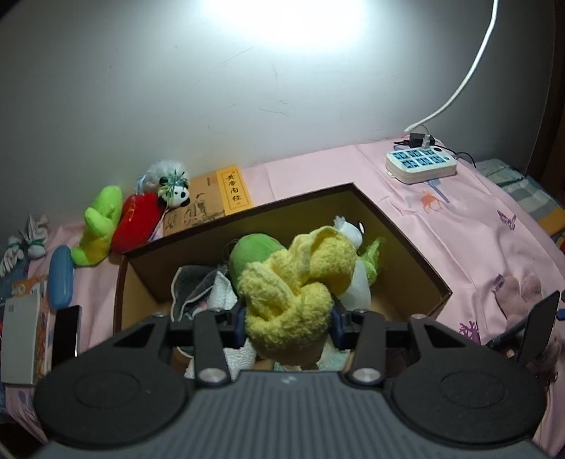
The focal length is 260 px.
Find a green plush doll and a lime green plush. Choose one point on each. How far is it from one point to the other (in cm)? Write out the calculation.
Green plush doll: pixel (102, 214), depth ≈ 43.0 cm
Lime green plush: pixel (257, 246), depth ≈ 30.1 cm
Difference in the image plane ≈ 34.6 cm
Depth difference = 43.0 - 30.1 = 12.9 cm
Total distance = sqrt(difference in the image plane^2 + depth difference^2) = sqrt(34.6^2 + 12.9^2) = 36.9 cm
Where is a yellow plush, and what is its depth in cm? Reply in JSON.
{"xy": [287, 290], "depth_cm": 11.9}
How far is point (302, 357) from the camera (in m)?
0.118
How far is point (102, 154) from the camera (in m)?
0.456
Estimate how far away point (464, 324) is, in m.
0.282
